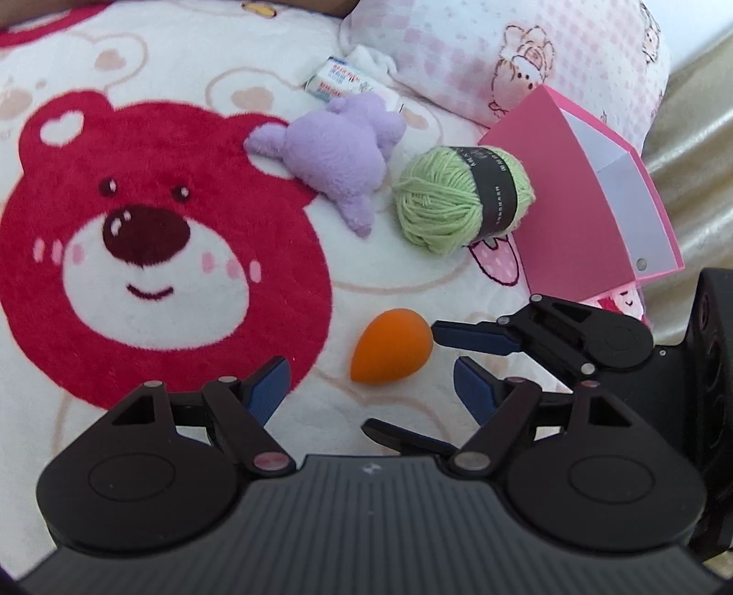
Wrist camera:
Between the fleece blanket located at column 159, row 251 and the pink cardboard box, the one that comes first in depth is the fleece blanket.
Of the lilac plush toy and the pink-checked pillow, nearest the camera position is the lilac plush toy.
